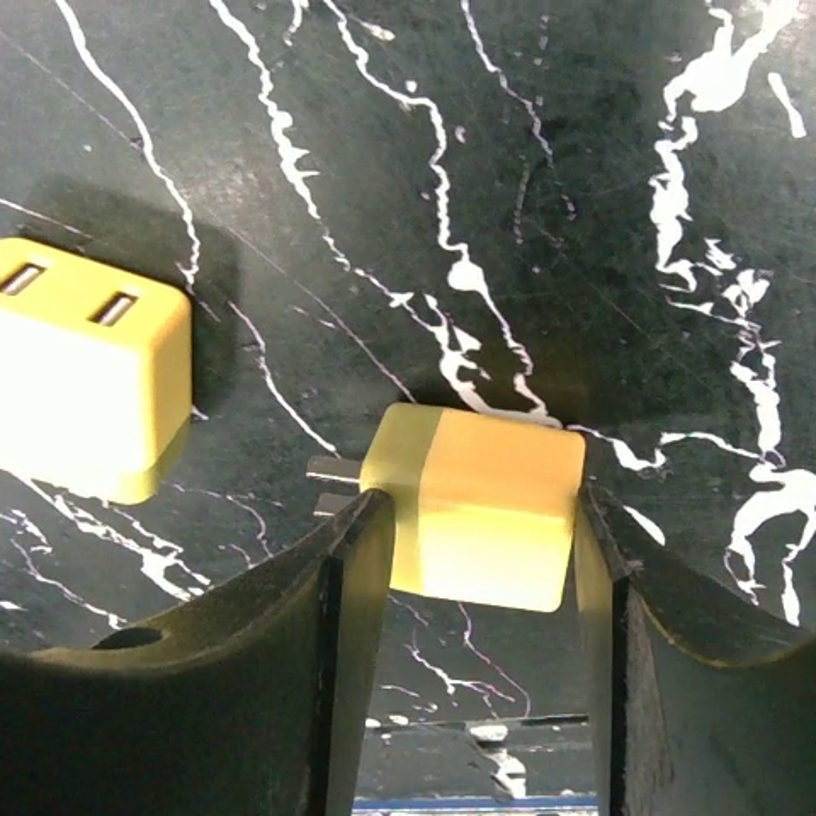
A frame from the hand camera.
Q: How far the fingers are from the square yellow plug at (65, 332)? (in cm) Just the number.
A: 8.4
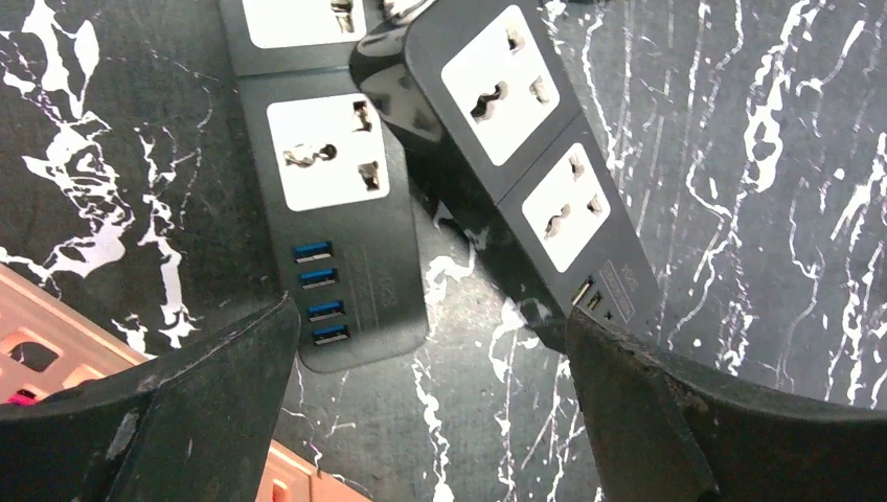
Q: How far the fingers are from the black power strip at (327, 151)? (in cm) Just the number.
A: 6.1
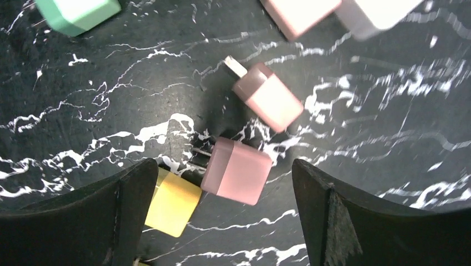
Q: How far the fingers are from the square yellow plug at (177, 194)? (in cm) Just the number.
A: 5.9
